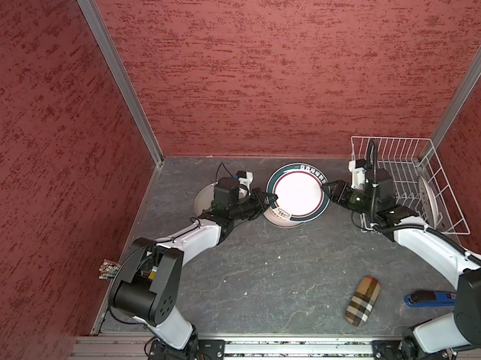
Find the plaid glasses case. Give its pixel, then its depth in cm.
(362, 301), 81.8 cm
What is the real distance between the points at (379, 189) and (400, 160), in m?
0.641
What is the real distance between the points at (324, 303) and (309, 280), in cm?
8.3
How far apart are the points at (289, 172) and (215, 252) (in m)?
0.374
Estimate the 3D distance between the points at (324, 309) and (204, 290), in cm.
37.3
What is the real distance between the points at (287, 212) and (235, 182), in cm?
21.0
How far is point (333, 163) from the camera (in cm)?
124.1
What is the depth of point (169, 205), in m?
1.085
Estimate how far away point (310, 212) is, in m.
0.861
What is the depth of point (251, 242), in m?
0.981
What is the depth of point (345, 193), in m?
0.770
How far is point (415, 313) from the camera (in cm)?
83.2
